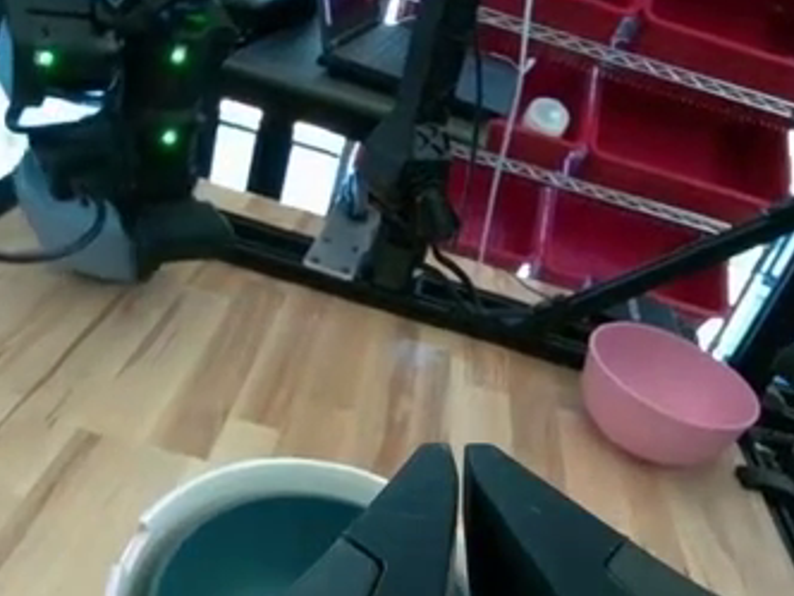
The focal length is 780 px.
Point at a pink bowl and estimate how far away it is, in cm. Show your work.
Position in the image: (663, 429)
Edge pixels: (587, 361), (737, 435)
Span in the image = √((737 − 587)² + (435 − 361)²) = 167 px
True span ≈ 12.9 cm
Depth = focal length × true span / span in the image = 780 × 12.9 / 167 = 60.3 cm
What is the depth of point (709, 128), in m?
2.240
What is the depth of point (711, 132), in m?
2.236
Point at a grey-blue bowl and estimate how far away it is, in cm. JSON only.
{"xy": [228, 568], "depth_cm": 36.7}
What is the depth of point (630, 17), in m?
1.919
